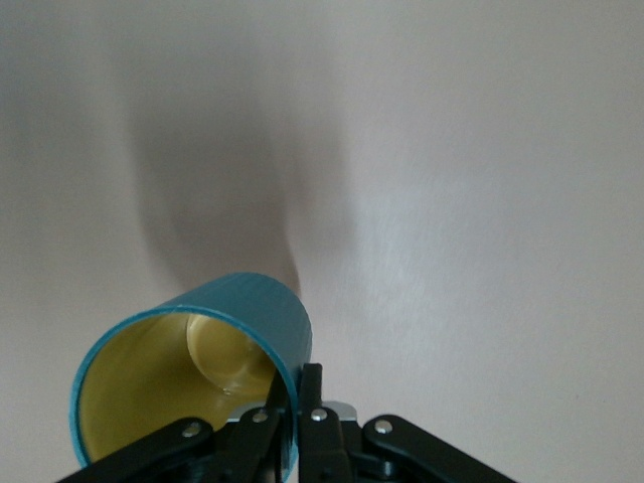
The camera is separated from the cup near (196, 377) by 8.1 inches.
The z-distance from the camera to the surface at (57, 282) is 10.3 inches.
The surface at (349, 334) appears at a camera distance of 10.6 inches.
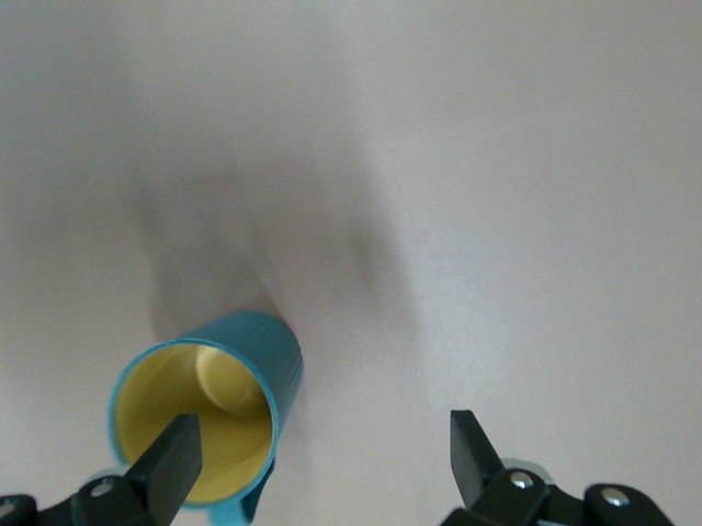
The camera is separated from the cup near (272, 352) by 9.2 inches.
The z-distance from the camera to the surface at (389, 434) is 11.3 inches.
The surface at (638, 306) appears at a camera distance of 10.9 inches.
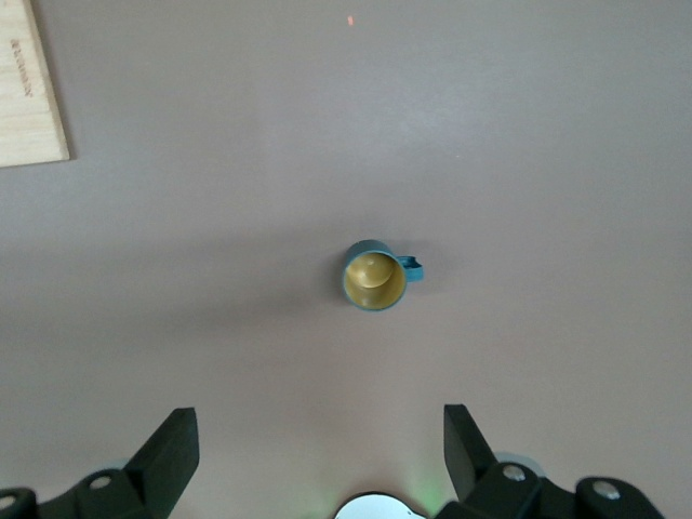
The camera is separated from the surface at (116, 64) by 22.1 inches.
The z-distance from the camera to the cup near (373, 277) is 24.2 inches.
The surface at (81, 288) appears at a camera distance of 24.9 inches.
